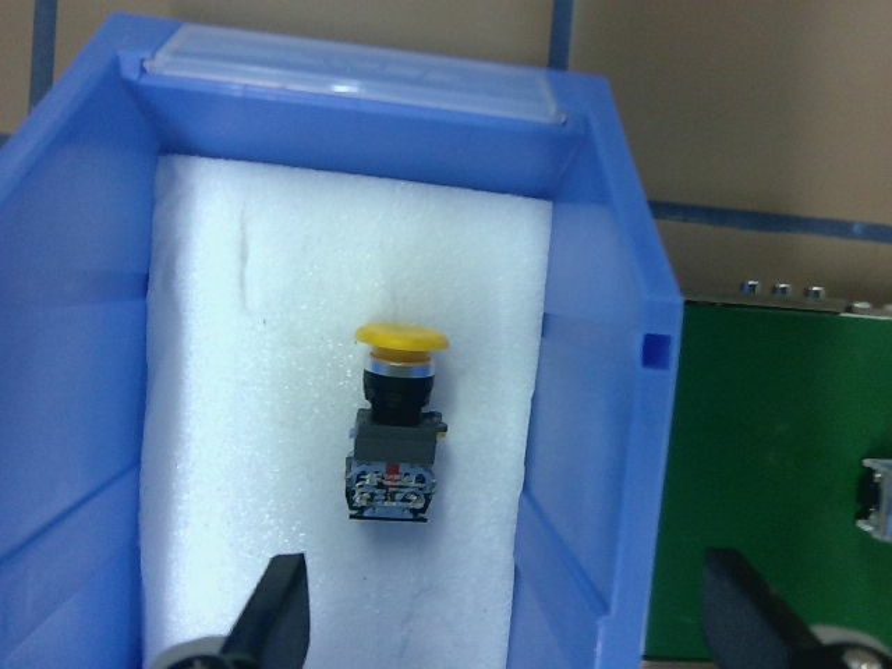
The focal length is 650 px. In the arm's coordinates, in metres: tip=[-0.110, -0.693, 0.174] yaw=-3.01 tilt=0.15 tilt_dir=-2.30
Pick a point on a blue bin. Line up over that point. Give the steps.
Blue bin: pixel (149, 91)
Spot straight below the gripper: (447, 459)
Gap right in the image ≈ -0.111 m
Gap up in the image ≈ 0.151 m
Image right, in the arm's axes = (cos(yaw), sin(yaw)) = (cos(-3.01), sin(-3.01)) = (-0.991, -0.131)
Image up, in the arm's axes = (-sin(yaw), cos(yaw)) = (0.131, -0.991)
Move = gap right × image right + gap up × image up = -0.111 × (-0.991, -0.131) + 0.151 × (0.131, -0.991) = (0.130, -0.135) m
Target = tip + move = (-0.110, -0.693) + (0.130, -0.135) = (0.020, -0.828) m
Length of the move = √(0.130² + (-0.135)²) = 0.187 m
Already lined up (within 0.02 m)? 0.187 ≥ 0.02, so no
